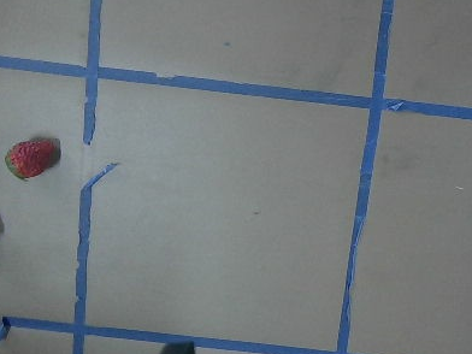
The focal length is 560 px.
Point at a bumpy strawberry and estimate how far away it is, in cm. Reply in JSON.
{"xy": [31, 157], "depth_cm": 46.5}
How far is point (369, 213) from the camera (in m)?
0.50
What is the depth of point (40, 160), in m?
0.47
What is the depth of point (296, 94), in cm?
48.0
